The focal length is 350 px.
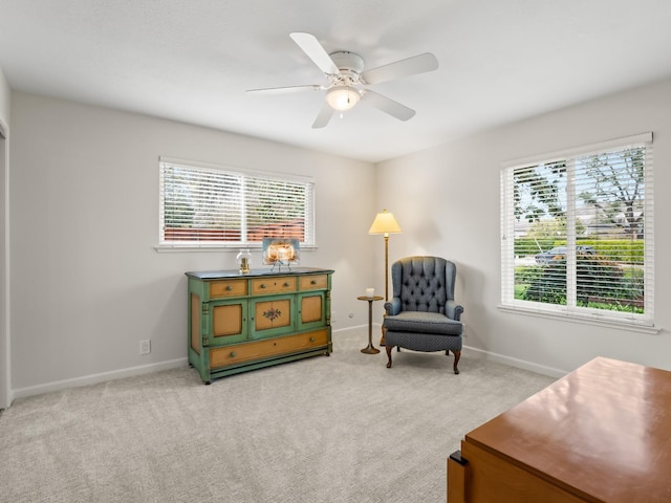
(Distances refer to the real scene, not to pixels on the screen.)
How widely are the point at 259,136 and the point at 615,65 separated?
10.6ft

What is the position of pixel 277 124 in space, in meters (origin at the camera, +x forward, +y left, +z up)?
(3.59, 0.59, 1.30)

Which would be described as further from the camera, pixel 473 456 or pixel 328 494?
pixel 328 494

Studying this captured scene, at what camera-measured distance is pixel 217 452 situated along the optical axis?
2.06 m

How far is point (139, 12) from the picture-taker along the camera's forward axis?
74.2 inches

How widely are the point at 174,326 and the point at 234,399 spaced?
1.19 metres

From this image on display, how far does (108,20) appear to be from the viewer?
1.95 metres

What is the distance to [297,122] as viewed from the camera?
352cm

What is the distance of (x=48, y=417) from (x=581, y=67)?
14.7 ft

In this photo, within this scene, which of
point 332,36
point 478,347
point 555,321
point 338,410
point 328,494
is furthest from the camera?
point 478,347

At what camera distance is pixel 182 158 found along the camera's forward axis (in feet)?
11.7

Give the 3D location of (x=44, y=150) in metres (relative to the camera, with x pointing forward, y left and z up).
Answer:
(2.91, 2.41, 0.84)

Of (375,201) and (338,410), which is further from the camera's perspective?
(375,201)

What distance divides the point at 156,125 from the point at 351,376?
3.06 metres

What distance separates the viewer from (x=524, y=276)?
361 cm

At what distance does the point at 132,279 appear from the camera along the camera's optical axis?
331 cm

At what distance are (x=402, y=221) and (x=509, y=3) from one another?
314 centimetres

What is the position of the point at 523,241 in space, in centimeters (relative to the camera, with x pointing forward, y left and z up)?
(361, -193, 10)

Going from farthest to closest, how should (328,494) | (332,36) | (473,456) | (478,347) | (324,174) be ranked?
(324,174)
(478,347)
(332,36)
(328,494)
(473,456)

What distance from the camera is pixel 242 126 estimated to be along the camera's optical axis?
3648mm

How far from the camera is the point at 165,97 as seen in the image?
2961mm

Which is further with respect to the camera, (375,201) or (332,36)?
(375,201)

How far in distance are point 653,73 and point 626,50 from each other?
1.82ft
